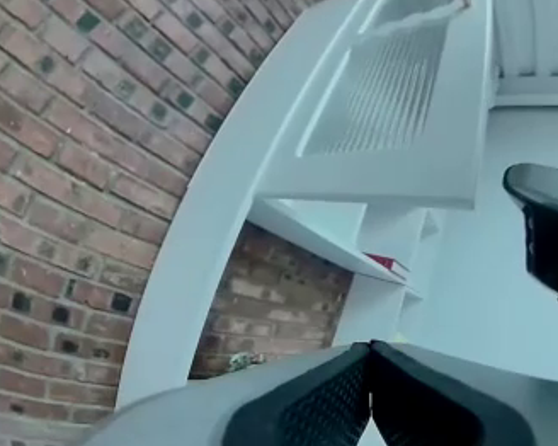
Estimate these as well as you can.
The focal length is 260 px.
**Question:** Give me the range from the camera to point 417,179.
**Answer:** approx. 0.20 m

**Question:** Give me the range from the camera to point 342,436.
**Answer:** approx. 0.08 m

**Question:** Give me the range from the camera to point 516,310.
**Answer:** approx. 0.87 m

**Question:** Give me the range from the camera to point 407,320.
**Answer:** approx. 0.99 m

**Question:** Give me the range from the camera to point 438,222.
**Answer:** approx. 1.02 m

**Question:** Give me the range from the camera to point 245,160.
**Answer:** approx. 0.43 m

